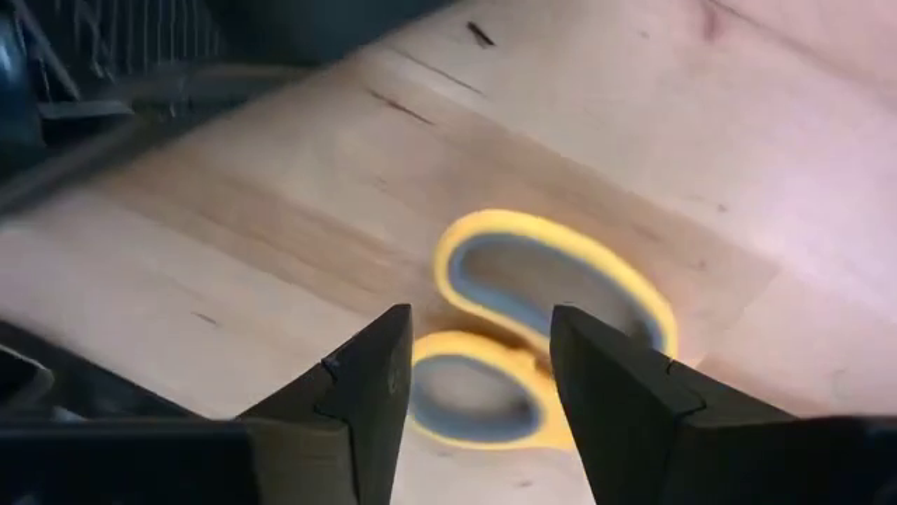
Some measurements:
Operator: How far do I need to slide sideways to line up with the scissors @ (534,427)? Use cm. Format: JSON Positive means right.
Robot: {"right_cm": 1.7}
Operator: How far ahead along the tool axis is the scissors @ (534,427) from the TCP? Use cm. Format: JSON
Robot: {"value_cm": 1.8}
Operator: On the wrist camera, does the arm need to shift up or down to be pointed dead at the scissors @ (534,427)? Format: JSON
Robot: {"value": "down"}
